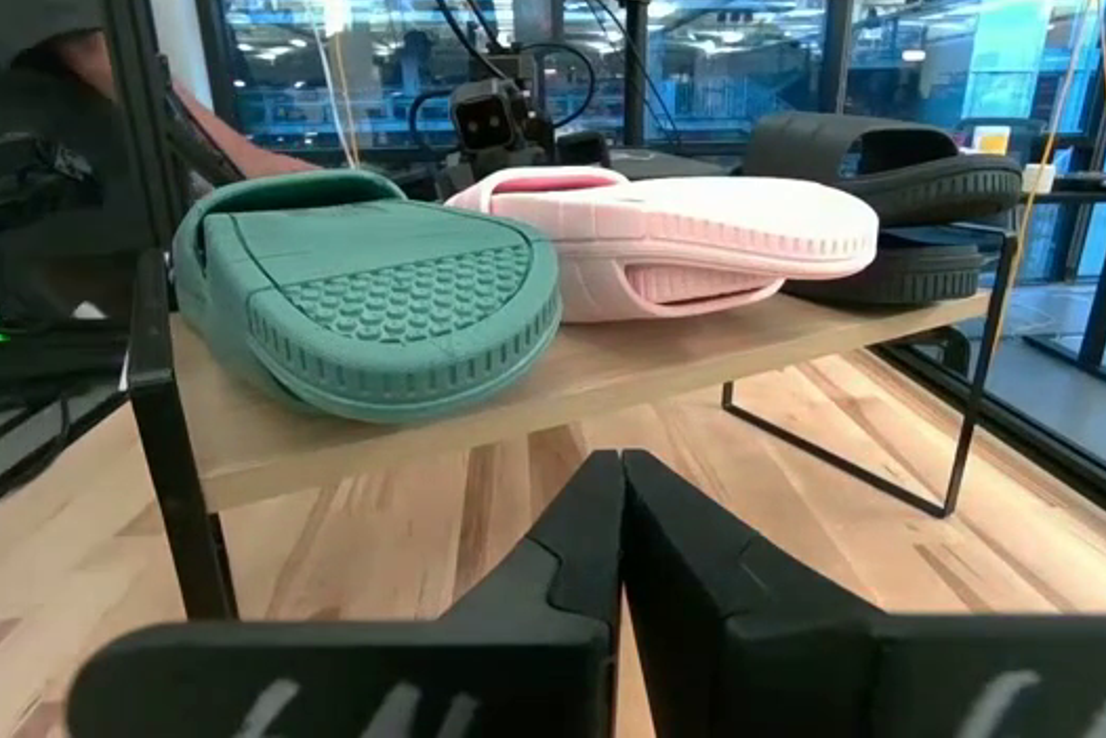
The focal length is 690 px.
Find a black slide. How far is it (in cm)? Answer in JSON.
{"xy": [911, 171], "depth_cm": 29.6}
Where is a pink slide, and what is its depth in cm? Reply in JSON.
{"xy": [682, 247], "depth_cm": 26.3}
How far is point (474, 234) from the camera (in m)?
0.22
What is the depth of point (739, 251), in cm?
26.2
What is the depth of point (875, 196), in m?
0.30
